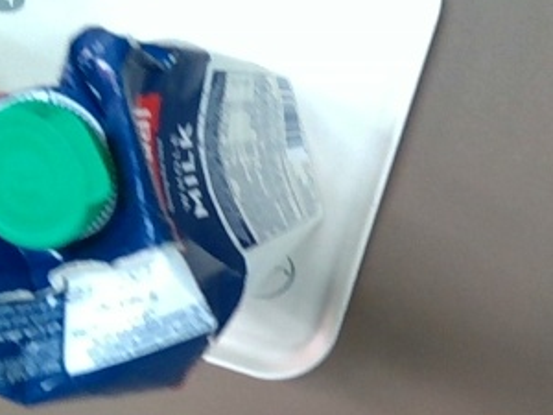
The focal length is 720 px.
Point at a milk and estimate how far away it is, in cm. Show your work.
Location: (98, 225)
Edge pixels: (84, 29), (156, 385)
Size in the image = sqrt((156 - 84)^2 + (385 - 29)^2) = 363 px
Physical size: about 8.3 cm
Depth = focal length * physical size / size in the image = 720 * 8.3 / 363 = 16.5 cm
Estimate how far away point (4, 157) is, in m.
0.150
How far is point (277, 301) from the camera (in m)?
0.360
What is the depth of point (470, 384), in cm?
36.3
